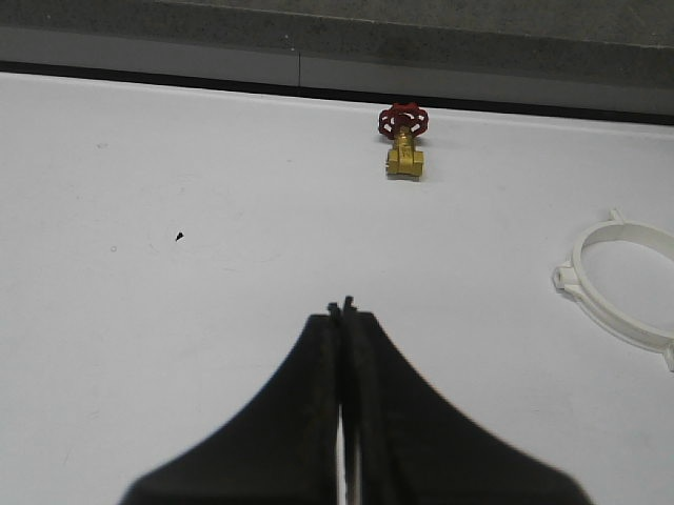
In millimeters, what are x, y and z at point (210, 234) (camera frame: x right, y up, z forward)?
(-109, -4, 442)

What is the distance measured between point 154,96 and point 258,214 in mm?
218

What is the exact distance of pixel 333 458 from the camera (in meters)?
0.072

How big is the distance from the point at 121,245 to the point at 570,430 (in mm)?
361

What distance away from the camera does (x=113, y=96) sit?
0.568m

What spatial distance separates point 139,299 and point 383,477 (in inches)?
14.22

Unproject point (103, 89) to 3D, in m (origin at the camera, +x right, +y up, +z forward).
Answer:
(-0.259, 0.154, 0.575)

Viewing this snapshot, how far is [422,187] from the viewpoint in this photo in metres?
0.503

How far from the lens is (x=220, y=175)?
49.5 cm

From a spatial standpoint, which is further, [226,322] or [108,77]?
[108,77]

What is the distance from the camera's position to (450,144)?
0.553 metres

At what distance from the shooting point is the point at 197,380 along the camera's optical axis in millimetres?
350

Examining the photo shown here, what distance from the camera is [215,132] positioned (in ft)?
1.771

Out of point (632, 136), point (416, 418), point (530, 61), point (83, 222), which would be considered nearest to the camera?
point (416, 418)

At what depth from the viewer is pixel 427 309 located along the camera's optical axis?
1.326 feet

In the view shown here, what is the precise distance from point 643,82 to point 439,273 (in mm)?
342

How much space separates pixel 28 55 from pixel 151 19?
15.9 cm

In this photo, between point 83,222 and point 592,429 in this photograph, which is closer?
point 592,429

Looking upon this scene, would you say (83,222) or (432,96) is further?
(432,96)

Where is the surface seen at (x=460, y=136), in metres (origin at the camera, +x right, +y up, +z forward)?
(0.134, 0.101, 0.564)

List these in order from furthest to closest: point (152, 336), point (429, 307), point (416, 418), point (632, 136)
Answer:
point (632, 136)
point (429, 307)
point (152, 336)
point (416, 418)

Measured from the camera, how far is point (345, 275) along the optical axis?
42.3 centimetres

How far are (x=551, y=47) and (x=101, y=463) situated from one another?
53.5 cm
